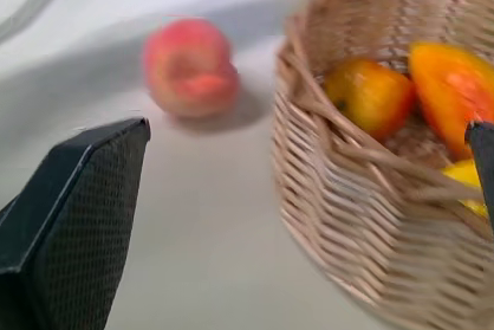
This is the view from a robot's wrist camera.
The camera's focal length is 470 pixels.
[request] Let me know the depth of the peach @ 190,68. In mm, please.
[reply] 295 millimeters.
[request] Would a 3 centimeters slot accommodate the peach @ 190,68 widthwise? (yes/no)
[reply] No.
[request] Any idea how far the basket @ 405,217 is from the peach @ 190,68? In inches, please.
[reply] 7 inches.
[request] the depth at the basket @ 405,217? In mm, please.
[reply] 173 millimeters.
